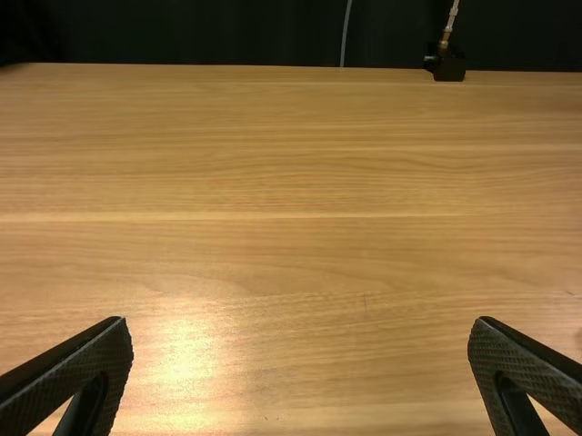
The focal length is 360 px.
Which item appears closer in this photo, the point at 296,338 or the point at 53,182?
the point at 296,338

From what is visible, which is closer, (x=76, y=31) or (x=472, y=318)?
(x=472, y=318)

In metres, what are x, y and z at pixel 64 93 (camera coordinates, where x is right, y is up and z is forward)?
(-0.309, 0.166, 0.474)

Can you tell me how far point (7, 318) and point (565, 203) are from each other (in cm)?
46.4

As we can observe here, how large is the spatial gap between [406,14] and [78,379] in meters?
0.64

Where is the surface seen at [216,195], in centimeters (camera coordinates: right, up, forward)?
(-7.1, 1.9, 32.8)

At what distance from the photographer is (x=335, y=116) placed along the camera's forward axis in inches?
17.65

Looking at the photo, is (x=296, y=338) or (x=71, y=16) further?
(x=71, y=16)

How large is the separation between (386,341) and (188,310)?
0.430 ft

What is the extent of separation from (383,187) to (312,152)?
89mm

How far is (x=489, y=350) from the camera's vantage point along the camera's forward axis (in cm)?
7.3

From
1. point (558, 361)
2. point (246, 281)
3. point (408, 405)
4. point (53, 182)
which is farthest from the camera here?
point (53, 182)

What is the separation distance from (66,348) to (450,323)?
0.754ft

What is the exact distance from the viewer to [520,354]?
0.07 m

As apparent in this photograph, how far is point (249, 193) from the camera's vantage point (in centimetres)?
33.2

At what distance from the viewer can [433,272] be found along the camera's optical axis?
0.27 meters

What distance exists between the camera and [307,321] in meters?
0.23

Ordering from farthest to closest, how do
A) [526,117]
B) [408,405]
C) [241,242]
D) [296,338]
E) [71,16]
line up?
[71,16] > [526,117] > [241,242] > [296,338] > [408,405]

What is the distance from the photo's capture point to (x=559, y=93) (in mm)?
532

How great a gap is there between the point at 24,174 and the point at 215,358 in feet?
0.91

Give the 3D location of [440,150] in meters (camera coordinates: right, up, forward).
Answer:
(0.165, 0.074, 0.399)

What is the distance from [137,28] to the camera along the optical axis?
21.54 inches

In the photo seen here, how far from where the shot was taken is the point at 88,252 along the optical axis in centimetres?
27.2
